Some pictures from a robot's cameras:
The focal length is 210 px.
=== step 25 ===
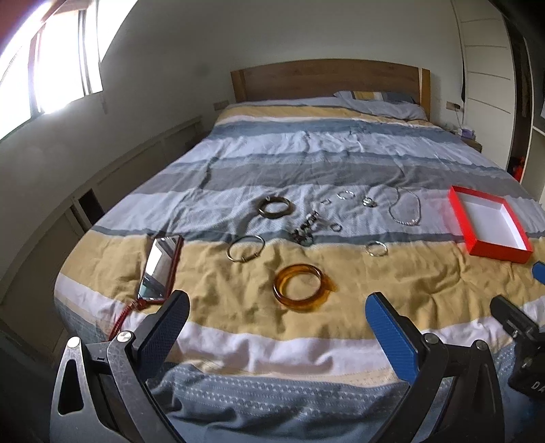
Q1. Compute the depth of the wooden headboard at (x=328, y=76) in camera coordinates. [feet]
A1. In this image, the depth of the wooden headboard at (x=328, y=76) is roughly 4.6 feet.

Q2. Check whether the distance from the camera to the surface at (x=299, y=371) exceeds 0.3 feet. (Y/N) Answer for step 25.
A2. Y.

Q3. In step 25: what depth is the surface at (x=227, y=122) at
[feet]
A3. Measured from the camera, the surface at (x=227, y=122) is 4.3 feet away.

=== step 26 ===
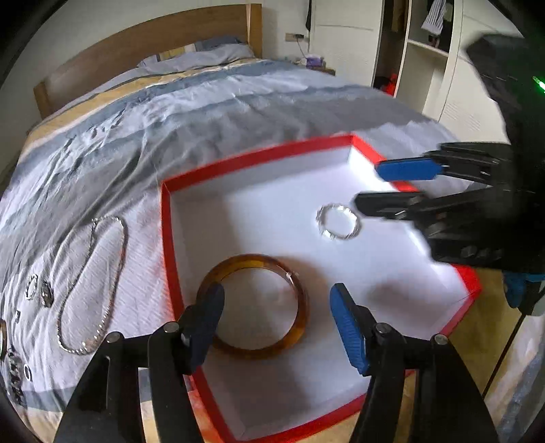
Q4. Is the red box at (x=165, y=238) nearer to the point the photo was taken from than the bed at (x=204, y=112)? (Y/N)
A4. Y.

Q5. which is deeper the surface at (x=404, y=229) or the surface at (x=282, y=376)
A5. Comparing how far the surface at (x=404, y=229) and the surface at (x=282, y=376) are from the camera, the farther is the surface at (x=404, y=229).

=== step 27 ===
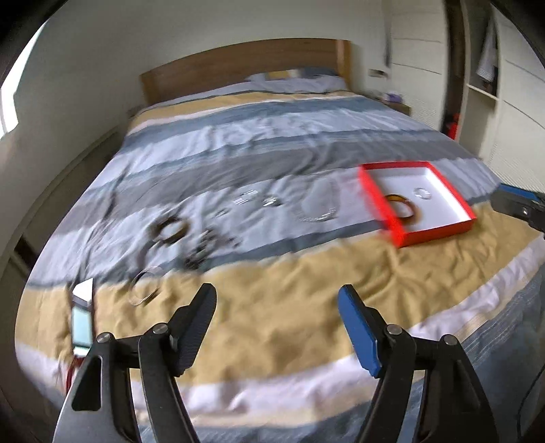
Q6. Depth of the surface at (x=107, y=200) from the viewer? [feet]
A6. The surface at (x=107, y=200) lies at roughly 1.6 feet from the camera.

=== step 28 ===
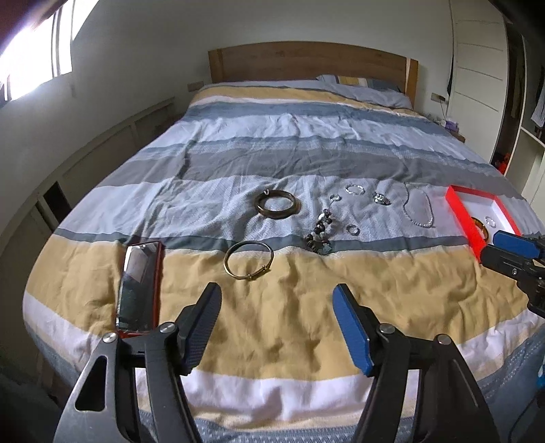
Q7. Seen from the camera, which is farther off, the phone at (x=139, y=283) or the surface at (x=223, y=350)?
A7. Looking at the phone at (x=139, y=283) and the surface at (x=223, y=350), the one further back is the phone at (x=139, y=283).

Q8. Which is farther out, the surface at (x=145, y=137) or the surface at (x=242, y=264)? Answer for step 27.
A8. Between the surface at (x=145, y=137) and the surface at (x=242, y=264), the greater distance from the camera belongs to the surface at (x=145, y=137).

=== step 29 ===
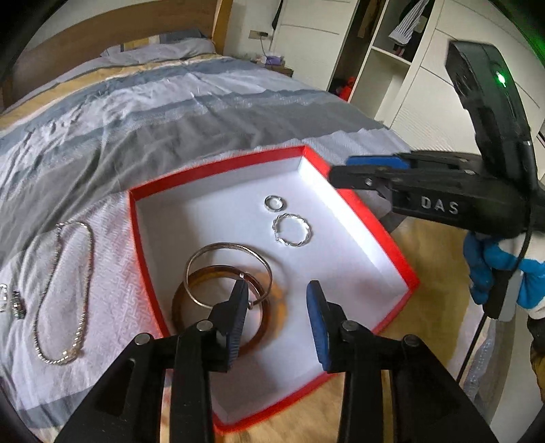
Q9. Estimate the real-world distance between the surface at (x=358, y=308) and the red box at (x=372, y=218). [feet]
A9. Taking depth into account, the surface at (x=358, y=308) and the red box at (x=372, y=218) are 0.3 feet apart.

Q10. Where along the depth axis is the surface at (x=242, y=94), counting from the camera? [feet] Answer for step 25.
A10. The distance from the camera to the surface at (x=242, y=94) is 5.4 feet.

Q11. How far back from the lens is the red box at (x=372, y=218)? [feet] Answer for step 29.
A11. Relative to the camera, the red box at (x=372, y=218) sits at a depth of 0.6 feet.

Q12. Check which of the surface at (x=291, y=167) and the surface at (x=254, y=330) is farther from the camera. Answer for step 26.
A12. As for the surface at (x=291, y=167) and the surface at (x=254, y=330), the farther away is the surface at (x=291, y=167).

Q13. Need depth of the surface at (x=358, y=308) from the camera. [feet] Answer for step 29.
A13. In camera coordinates, the surface at (x=358, y=308) has a depth of 0.6 feet.

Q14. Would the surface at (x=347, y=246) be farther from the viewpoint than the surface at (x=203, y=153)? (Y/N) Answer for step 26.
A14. N.

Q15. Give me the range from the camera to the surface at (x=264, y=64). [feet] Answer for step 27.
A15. The surface at (x=264, y=64) lies at roughly 4.4 feet from the camera.

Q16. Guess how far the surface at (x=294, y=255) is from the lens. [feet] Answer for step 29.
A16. The surface at (x=294, y=255) lies at roughly 0.6 feet from the camera.

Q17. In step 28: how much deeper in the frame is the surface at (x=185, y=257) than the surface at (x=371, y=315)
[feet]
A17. Along the depth axis, the surface at (x=185, y=257) lies beyond the surface at (x=371, y=315) by 0.7 feet.

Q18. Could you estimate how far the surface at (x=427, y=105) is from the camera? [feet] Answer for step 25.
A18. From the look of it, the surface at (x=427, y=105) is 4.2 feet from the camera.

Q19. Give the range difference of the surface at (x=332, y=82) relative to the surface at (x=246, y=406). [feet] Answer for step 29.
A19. Depth-wise, the surface at (x=332, y=82) exceeds the surface at (x=246, y=406) by 3.6 feet.

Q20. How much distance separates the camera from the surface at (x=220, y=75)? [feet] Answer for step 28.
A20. Looking through the camera, the surface at (x=220, y=75) is about 4.6 feet away.

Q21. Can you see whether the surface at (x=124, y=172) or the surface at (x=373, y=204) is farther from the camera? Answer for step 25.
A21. Depth comparison of the surface at (x=124, y=172) and the surface at (x=373, y=204): the farther is the surface at (x=124, y=172).

